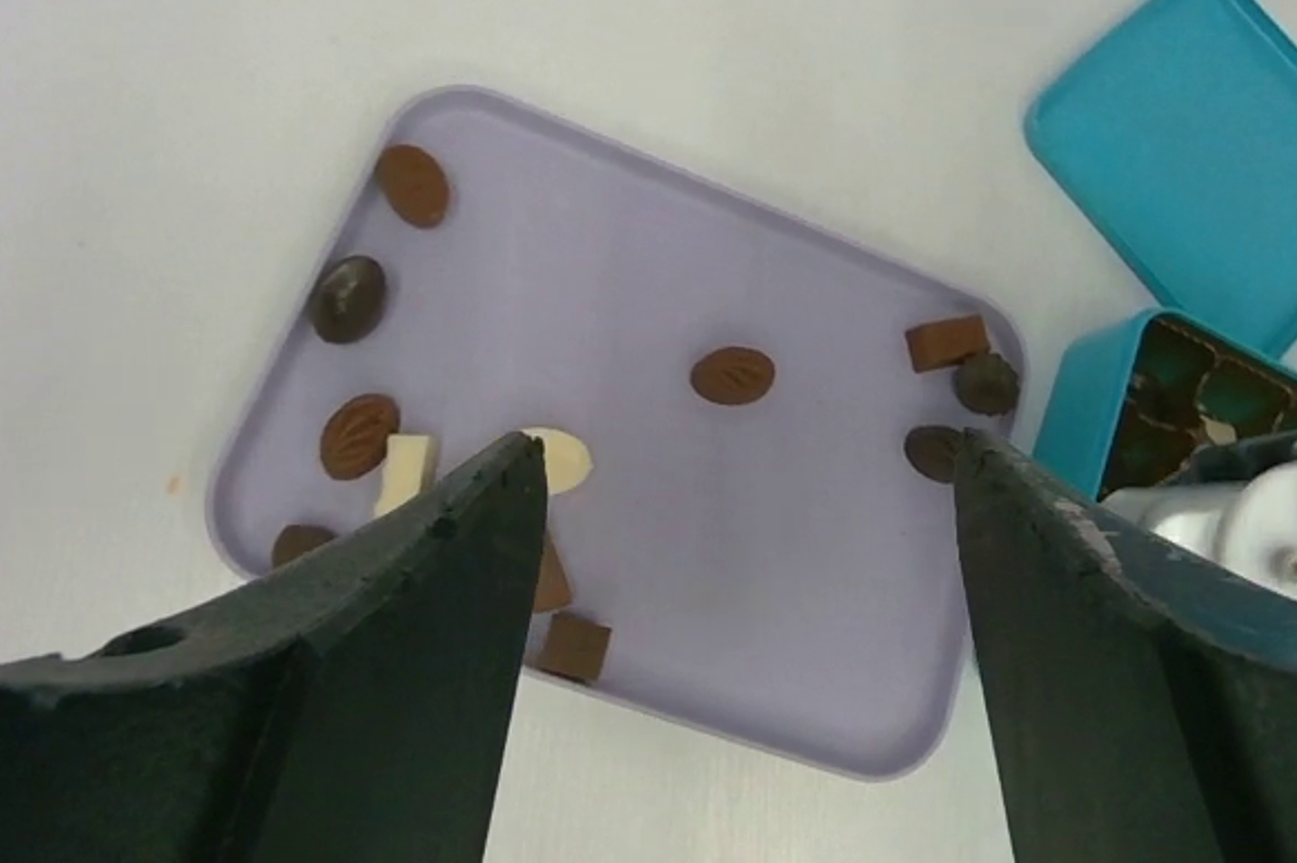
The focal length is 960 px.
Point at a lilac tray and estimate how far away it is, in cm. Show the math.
Position in the image: (755, 530)
Edge pixels: (575, 610), (720, 192)
Size in the image = sqrt((720 - 575)^2 + (610 - 192)^2) = 442 px
Physical size: about 19.2 cm
Depth = focal length * physical size / size in the image = 960 * 19.2 / 442 = 41.7 cm
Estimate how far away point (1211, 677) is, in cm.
6.6
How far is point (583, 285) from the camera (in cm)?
41.6
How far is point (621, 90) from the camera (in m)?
0.445
